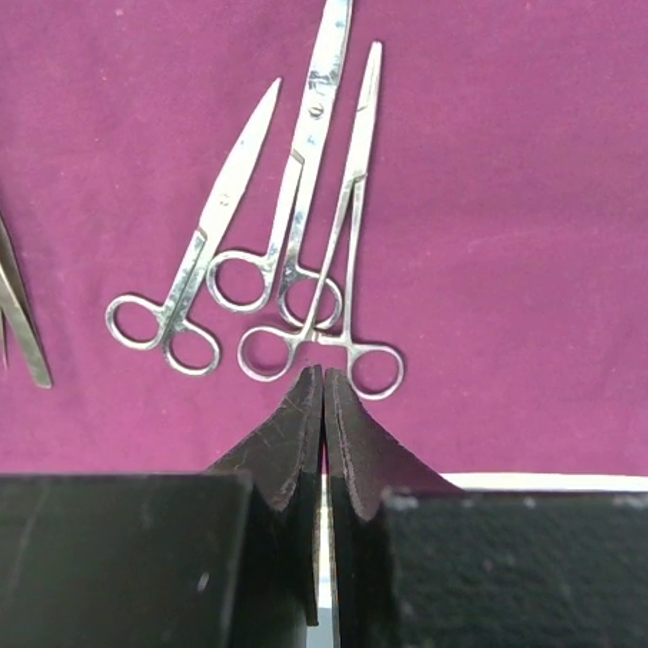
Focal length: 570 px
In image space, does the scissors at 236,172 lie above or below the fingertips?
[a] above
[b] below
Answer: a
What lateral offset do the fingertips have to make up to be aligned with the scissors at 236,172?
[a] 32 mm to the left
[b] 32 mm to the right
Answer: a
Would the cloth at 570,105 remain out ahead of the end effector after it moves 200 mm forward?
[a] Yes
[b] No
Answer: b
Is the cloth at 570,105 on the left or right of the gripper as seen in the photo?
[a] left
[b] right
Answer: b
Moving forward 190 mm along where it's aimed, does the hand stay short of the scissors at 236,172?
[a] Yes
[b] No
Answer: b
